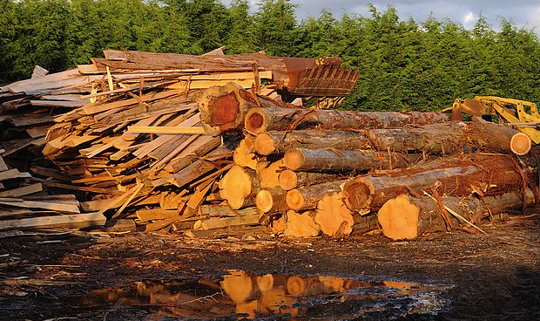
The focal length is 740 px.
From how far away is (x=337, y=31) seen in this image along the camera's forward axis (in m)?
22.3

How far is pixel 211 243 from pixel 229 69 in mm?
4121

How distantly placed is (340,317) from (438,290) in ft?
5.23

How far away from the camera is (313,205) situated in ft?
37.3

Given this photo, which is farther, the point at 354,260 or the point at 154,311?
the point at 354,260

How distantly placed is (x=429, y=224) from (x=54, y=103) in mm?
6826

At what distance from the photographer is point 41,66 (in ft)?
55.9

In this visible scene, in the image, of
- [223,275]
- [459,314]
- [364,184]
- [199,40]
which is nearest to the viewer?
[459,314]

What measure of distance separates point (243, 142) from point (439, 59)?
12993 mm

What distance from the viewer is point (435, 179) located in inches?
462

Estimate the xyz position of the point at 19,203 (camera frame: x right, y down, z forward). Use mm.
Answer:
(-3534, 611, 10578)

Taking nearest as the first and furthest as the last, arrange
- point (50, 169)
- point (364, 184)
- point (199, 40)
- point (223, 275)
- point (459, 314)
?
1. point (459, 314)
2. point (223, 275)
3. point (364, 184)
4. point (50, 169)
5. point (199, 40)

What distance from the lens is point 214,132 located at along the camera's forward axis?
1169cm

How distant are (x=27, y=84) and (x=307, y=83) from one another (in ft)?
17.9

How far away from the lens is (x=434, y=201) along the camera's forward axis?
11400 mm

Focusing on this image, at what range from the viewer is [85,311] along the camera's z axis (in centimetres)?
683

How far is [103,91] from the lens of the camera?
13.7m

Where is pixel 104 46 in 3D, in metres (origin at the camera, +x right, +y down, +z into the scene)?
(-4.05, -2.78, 18.35)

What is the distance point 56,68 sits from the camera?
17626 millimetres

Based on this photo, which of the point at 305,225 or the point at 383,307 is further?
the point at 305,225

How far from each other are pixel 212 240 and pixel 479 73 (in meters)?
15.0

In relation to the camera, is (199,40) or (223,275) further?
(199,40)

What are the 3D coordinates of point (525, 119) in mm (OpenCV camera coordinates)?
(7036, -1140, 20250)
